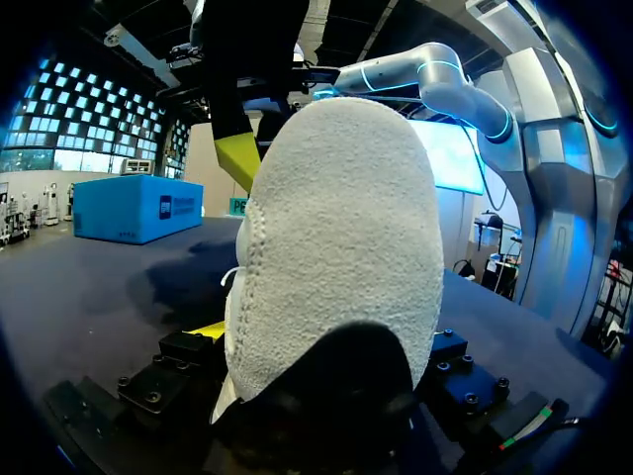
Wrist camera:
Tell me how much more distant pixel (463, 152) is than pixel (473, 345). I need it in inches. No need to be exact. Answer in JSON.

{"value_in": 49}

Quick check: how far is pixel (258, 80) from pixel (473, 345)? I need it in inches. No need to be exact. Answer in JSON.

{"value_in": 11}

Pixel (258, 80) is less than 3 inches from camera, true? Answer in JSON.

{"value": false}

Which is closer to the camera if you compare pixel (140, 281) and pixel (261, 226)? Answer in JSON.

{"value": "pixel (261, 226)"}

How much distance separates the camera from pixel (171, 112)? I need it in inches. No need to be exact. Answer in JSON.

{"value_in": 168}

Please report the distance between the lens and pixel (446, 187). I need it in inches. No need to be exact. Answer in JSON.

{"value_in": 61}

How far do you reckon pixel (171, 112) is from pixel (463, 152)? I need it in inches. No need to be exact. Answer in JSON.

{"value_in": 278}

